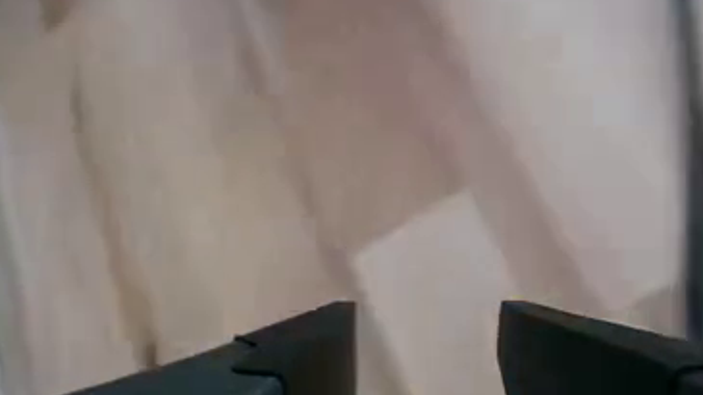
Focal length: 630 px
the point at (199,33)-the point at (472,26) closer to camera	point at (472,26)
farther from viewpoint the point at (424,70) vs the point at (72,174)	point at (72,174)
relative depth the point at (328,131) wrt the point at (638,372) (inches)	6.2
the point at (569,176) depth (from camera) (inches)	7.3
